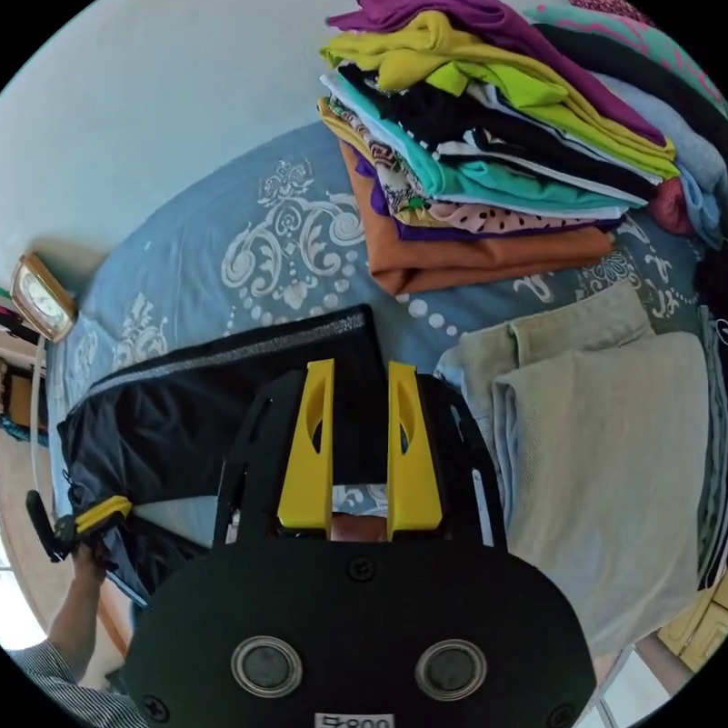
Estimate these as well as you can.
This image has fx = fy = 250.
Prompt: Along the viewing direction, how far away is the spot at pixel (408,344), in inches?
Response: 9.3 inches.

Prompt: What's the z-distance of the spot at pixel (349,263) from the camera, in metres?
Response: 0.271 metres.

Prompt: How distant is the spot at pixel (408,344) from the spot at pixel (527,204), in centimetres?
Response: 16.1 centimetres.

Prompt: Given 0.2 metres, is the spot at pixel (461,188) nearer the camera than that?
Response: Yes.

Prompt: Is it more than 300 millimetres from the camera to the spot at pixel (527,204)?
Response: No.

